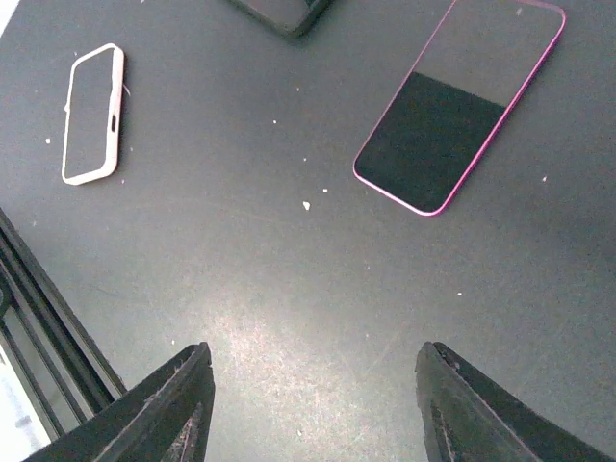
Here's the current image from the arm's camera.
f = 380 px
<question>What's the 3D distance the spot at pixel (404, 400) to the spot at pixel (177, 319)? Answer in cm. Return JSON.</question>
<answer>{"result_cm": 19.3}</answer>
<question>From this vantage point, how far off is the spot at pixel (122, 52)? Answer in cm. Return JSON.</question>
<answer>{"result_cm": 41.5}</answer>
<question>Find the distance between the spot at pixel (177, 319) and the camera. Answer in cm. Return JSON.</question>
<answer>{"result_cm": 31.9}</answer>
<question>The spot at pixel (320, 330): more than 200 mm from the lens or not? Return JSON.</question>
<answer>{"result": true}</answer>
